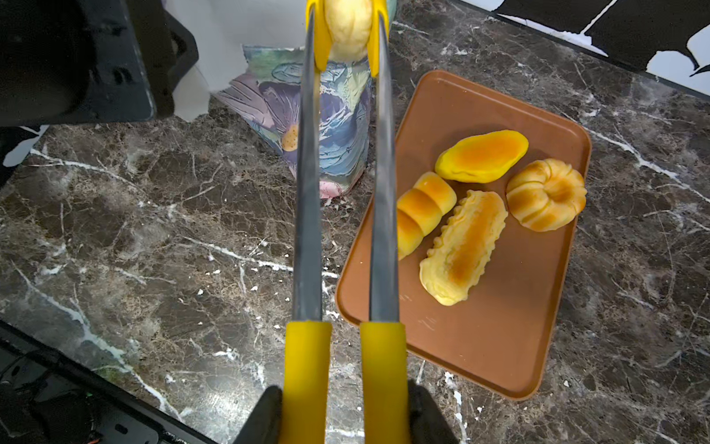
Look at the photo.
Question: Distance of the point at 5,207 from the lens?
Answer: Roughly 37.8 cm.

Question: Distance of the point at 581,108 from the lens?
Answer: Roughly 48.2 cm.

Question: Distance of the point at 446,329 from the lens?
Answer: Roughly 37.9 cm.

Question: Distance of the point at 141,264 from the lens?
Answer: Roughly 37.4 cm.

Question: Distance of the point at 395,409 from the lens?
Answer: Roughly 7.6 cm.

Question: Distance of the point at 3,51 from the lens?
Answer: Roughly 9.1 cm.

